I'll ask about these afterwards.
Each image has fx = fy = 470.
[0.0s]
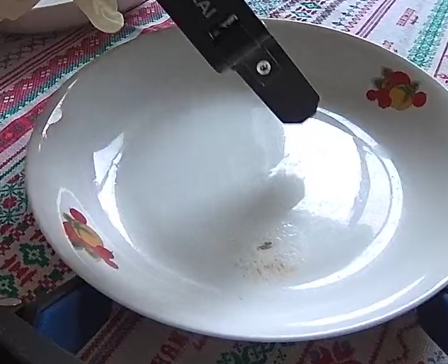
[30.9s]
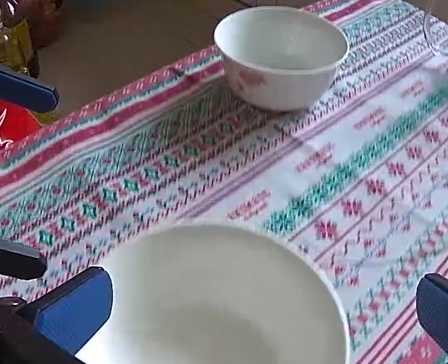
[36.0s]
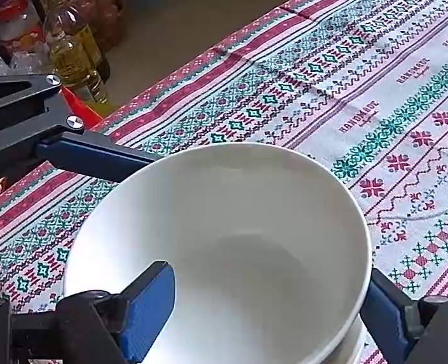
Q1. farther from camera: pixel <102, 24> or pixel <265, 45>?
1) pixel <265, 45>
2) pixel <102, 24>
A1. 2) pixel <102, 24>

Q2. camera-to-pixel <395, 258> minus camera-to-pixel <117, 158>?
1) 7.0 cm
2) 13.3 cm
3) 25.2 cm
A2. 1) 7.0 cm

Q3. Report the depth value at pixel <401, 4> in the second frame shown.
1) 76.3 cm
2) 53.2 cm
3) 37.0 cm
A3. 2) 53.2 cm

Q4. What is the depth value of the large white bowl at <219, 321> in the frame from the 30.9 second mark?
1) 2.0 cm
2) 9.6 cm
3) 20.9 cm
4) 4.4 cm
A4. 3) 20.9 cm

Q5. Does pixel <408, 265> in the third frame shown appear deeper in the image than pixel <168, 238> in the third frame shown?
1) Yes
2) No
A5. 1) Yes

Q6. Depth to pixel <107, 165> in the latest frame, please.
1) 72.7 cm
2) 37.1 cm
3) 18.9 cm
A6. 3) 18.9 cm

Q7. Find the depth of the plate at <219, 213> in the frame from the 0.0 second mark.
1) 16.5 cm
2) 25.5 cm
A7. 1) 16.5 cm

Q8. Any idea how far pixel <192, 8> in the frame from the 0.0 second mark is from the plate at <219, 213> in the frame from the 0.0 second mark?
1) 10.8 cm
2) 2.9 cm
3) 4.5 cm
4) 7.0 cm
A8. 4) 7.0 cm

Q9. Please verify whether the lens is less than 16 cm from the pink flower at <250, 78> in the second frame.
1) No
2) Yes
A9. 1) No

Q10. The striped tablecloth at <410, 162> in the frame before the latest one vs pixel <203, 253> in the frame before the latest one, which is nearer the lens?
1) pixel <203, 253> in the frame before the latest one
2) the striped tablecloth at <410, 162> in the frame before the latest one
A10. 1) pixel <203, 253> in the frame before the latest one

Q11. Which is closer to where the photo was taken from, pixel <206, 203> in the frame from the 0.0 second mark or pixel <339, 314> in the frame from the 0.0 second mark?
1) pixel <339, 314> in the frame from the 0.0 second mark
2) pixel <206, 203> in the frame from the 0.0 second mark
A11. 1) pixel <339, 314> in the frame from the 0.0 second mark

